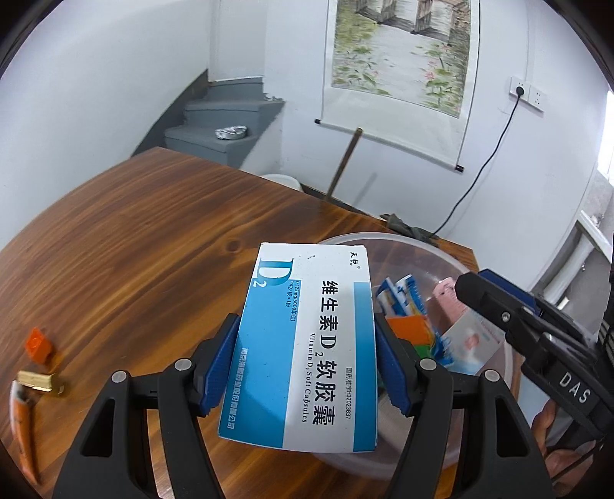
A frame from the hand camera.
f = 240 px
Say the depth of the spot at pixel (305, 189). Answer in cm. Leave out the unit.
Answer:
143.9
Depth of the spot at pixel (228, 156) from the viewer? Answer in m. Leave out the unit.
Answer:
1.146
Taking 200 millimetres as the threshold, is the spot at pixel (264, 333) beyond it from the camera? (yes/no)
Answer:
no
